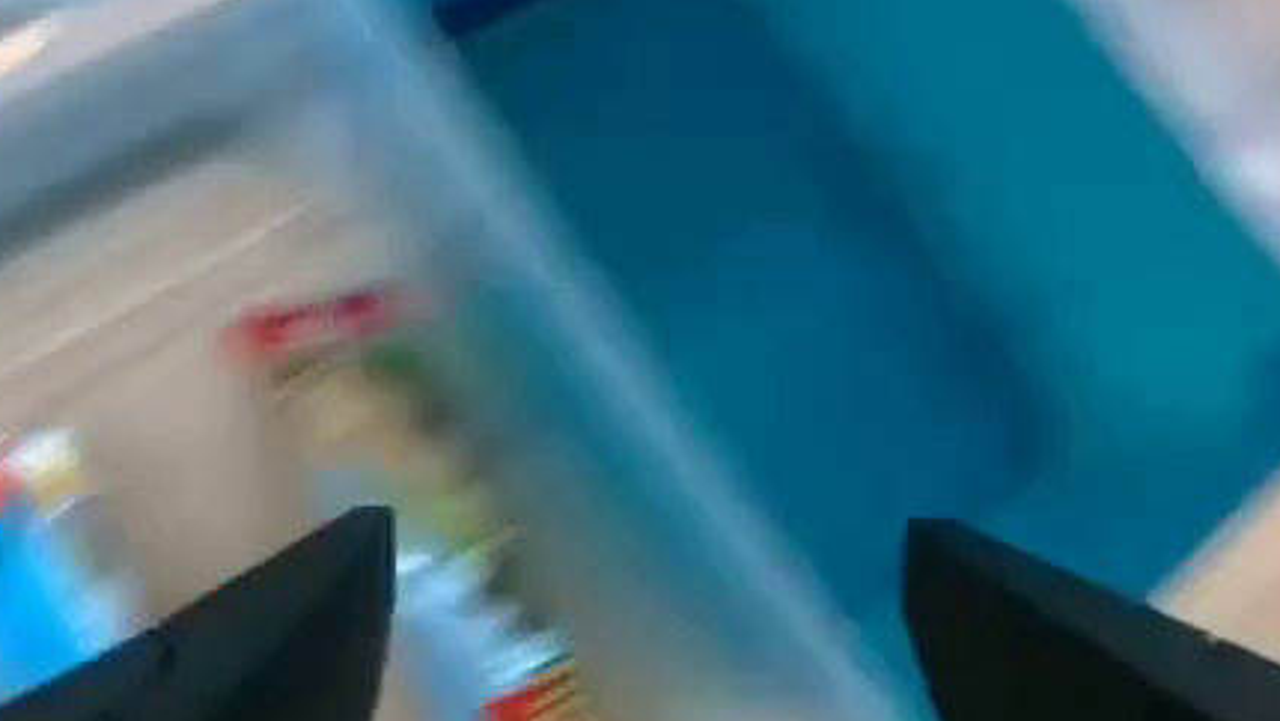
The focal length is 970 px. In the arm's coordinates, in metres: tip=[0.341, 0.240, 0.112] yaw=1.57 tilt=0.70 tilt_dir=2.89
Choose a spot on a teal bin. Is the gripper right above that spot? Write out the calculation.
Teal bin: at (873, 299)
Going straight down, the gripper lands at: (535, 636)
Error right in the image ≈ 0.086 m
Error up in the image ≈ 0.084 m
Image right, in the arm's axes = (cos(yaw), sin(yaw)) = (cos(1.57), sin(1.57)) = (0.001, 1.000)
Image up, in the arm's axes = (-sin(yaw), cos(yaw)) = (-1.000, 0.001)
Move = error right × image right + error up × image up = 0.086 × (0.001, 1.000) + 0.084 × (-1.000, 0.001) = (-0.084, 0.086) m
Target = tip + move = (0.341, 0.240) + (-0.084, 0.086) = (0.257, 0.326) m
Length of the move = √((-0.084)² + 0.086²) = 0.120 m
Lined up (within 0.02 m)? 0.120 ≥ 0.02, so no
